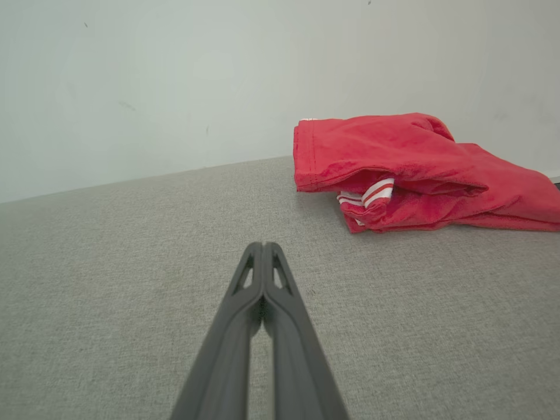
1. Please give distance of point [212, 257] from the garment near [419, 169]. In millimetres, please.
178
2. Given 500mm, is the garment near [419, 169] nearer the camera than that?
Yes
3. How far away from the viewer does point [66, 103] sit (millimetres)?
594
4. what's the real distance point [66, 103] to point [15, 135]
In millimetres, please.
160
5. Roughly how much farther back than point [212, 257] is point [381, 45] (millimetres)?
357
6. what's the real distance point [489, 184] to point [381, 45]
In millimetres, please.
475
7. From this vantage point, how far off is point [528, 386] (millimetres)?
153
